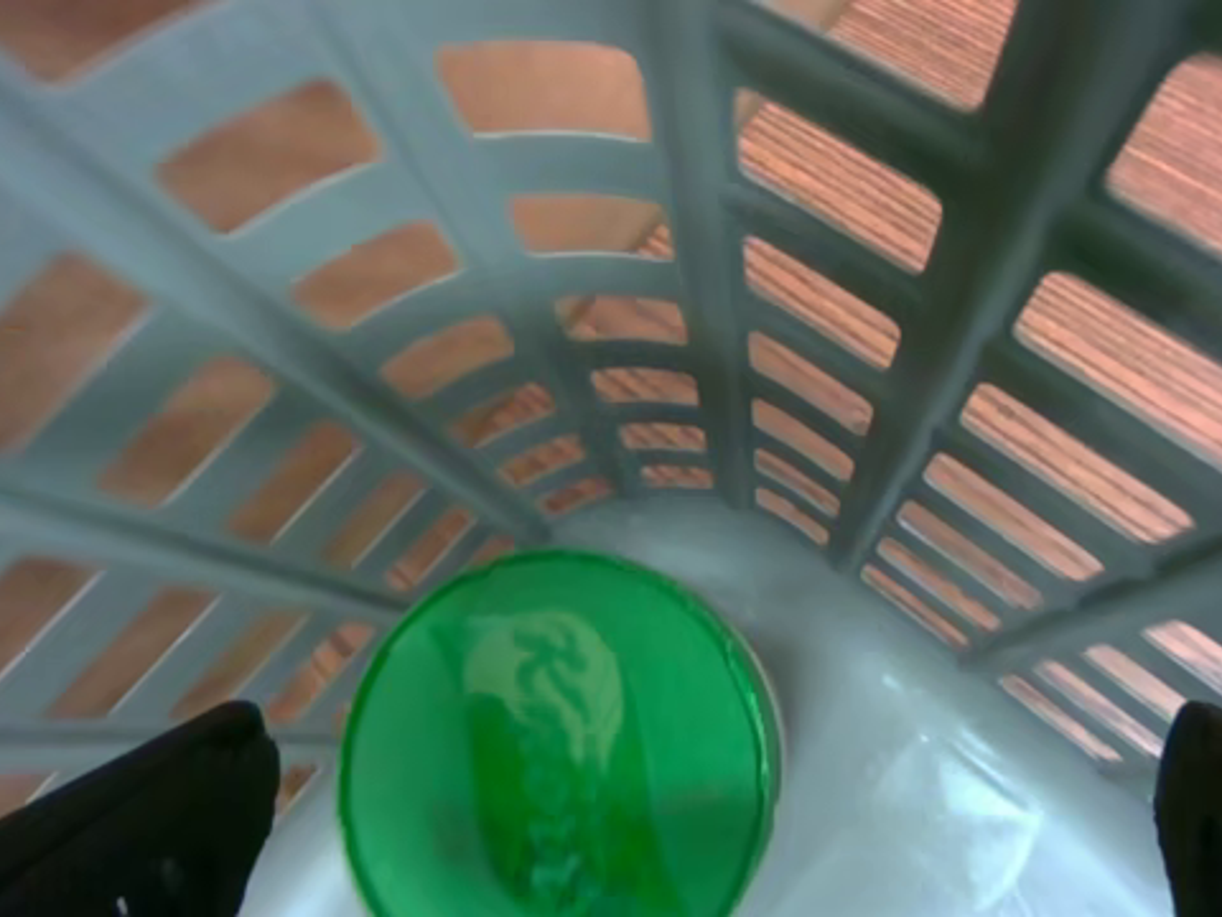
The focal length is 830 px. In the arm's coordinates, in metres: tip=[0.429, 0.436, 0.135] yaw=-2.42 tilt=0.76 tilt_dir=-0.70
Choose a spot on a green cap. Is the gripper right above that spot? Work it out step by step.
Green cap: pixel (561, 765)
Where the gripper would land: (701, 744)
Error right in the image ≈ -0.022 m
Error up in the image ≈ -0.004 m
Image right, in the arm's axes = (cos(yaw), sin(yaw)) = (cos(-2.42), sin(-2.42)) = (-0.751, -0.661)
Image up, in the arm's axes = (-sin(yaw), cos(yaw)) = (0.661, -0.751)
Move = error right × image right + error up × image up = -0.022 × (-0.751, -0.661) + (-0.004) × (0.661, -0.751) = (0.014, 0.018) m
New position = tip + move = (0.429, 0.436) + (0.014, 0.018) = (0.443, 0.454) m
Distance to move = √(0.014² + 0.018²) = 0.023 m
Lined up (within 0.02 m)? 0.023 ≥ 0.02, so no
